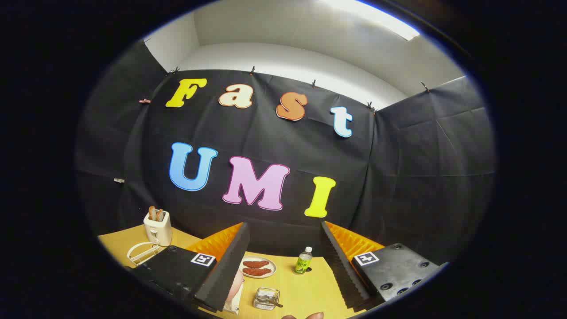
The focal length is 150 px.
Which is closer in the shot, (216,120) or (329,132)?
(216,120)

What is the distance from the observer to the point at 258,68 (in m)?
1.03

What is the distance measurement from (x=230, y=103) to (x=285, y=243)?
1.10 m

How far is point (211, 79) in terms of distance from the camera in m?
0.81

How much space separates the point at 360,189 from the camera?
0.94 metres

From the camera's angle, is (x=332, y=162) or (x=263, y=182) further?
(x=332, y=162)

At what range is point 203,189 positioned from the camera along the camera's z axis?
2.476 feet

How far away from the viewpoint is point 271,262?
1.912 feet

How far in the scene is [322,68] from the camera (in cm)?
116.1

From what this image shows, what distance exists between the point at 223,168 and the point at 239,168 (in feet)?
0.34

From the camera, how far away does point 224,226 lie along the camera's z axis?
752 mm

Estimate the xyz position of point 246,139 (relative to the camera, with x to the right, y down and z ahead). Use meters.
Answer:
(-0.241, -0.179, 0.839)

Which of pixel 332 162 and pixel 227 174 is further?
pixel 332 162

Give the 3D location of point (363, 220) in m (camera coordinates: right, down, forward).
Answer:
(0.528, 0.440, 0.836)

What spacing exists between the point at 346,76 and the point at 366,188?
4.369ft

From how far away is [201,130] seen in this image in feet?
2.55

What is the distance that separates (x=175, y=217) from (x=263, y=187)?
0.67 metres
